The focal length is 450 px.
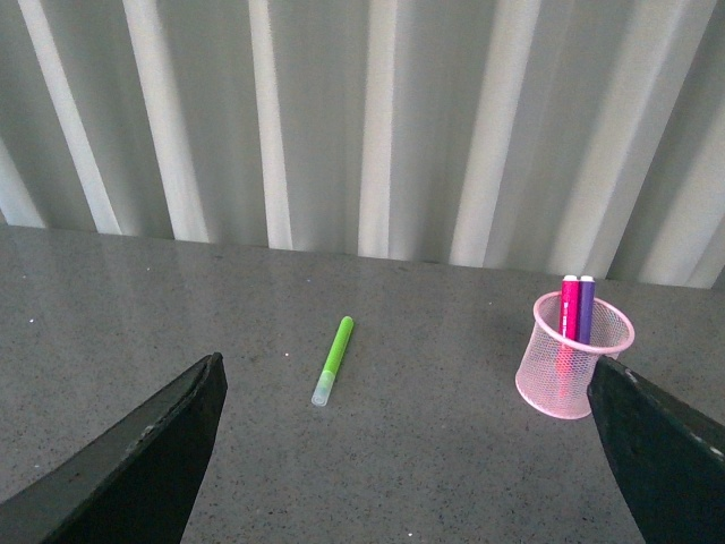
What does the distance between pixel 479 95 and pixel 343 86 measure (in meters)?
0.178

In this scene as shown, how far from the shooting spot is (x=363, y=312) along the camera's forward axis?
588 millimetres

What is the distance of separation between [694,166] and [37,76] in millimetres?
914

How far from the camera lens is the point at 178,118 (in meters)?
0.611

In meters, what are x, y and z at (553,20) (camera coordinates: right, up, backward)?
(0.220, 0.293, -0.511)

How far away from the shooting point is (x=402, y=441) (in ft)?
1.369

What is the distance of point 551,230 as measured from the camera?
69.9 cm

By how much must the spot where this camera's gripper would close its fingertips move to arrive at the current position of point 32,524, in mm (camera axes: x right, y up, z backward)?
(-50, -9, 46)

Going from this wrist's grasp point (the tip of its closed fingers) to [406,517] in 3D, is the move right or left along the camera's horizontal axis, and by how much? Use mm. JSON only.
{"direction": "right", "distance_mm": 27}

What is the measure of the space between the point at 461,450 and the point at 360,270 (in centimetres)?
33.0

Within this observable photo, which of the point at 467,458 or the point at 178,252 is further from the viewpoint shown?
the point at 178,252

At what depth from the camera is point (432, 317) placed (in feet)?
1.922

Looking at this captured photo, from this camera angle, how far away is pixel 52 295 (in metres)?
0.588

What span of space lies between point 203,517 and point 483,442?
249 mm

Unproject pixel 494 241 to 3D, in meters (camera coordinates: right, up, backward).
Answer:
(0.200, 0.054, -0.677)

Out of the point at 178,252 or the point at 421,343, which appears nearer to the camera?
the point at 421,343

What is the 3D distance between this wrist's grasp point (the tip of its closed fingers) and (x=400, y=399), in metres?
0.377

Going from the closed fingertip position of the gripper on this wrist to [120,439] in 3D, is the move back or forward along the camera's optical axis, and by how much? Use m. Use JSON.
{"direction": "back", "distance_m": 0.031}

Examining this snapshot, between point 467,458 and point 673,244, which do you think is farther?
point 673,244

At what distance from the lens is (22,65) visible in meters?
0.630

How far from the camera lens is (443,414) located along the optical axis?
44.8 cm

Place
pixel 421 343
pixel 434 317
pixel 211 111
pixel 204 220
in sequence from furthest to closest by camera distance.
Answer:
pixel 204 220 → pixel 211 111 → pixel 434 317 → pixel 421 343

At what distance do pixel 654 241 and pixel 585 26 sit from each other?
33.5cm

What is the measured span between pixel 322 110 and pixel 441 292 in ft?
0.989

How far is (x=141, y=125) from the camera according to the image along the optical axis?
2.171 feet

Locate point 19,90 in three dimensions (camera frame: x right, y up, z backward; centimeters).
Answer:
(-49.8, 27.4, -65.4)

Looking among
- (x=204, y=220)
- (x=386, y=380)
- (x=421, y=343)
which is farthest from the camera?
(x=204, y=220)
